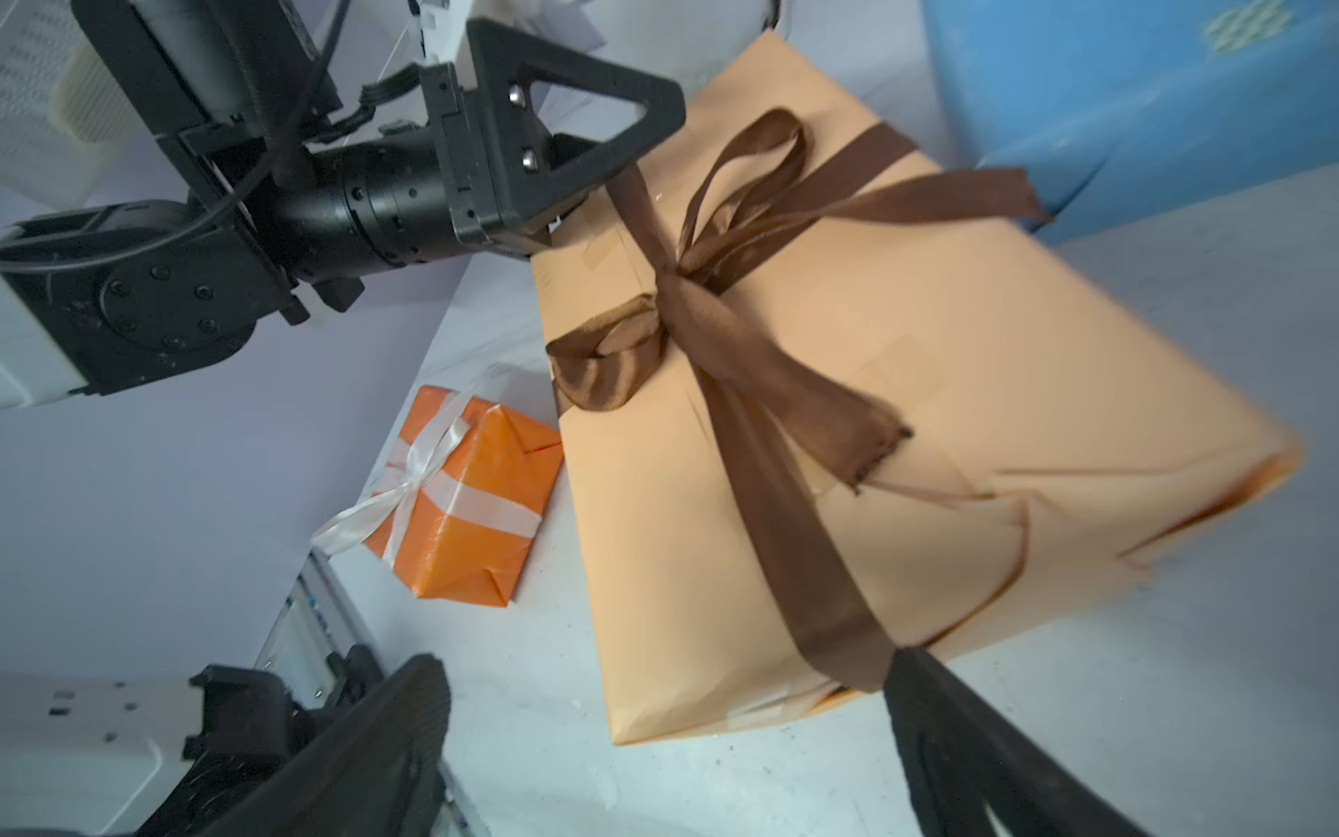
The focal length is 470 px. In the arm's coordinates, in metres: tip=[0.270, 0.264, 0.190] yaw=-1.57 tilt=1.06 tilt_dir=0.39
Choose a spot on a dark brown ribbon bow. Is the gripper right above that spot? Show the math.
Dark brown ribbon bow: at (607, 356)
Where the gripper would land: (747, 676)
Gap right in the picture ≈ -0.039 m
Gap up in the picture ≈ 0.097 m
Picture right, in the arm's axes = (cos(yaw), sin(yaw)) = (cos(-1.57), sin(-1.57)) = (0.001, -1.000)
Picture up, in the arm's axes = (-sin(yaw), cos(yaw)) = (1.000, 0.001)
Move = gap right · picture right + gap up · picture up = -0.039 · (0.001, -1.000) + 0.097 · (1.000, 0.001) = (0.097, 0.039) m
Goal = tip + move = (0.270, 0.264) + (0.097, 0.039) = (0.367, 0.303) m
Distance to move = √(0.097² + 0.039²) = 0.105 m
Lined up (within 0.02 m)? 0.105 ≥ 0.02, so no
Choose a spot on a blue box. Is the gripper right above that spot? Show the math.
Blue box: at (1151, 106)
Where the gripper would land: (747, 676)
Gap right in the picture ≈ 0.149 m
Gap up in the picture ≈ 0.174 m
Picture right, in the arm's axes = (cos(yaw), sin(yaw)) = (cos(-1.57), sin(-1.57)) = (0.001, -1.000)
Picture up, in the arm's axes = (-sin(yaw), cos(yaw)) = (1.000, 0.001)
Move = gap right · picture right + gap up · picture up = 0.149 · (0.001, -1.000) + 0.174 · (1.000, 0.001) = (0.174, -0.149) m
Goal = tip + move = (0.270, 0.264) + (0.174, -0.149) = (0.444, 0.115) m
Distance to move = √(0.174² + (-0.149)²) = 0.229 m
Lined up (within 0.02 m)? 0.229 ≥ 0.02, so no
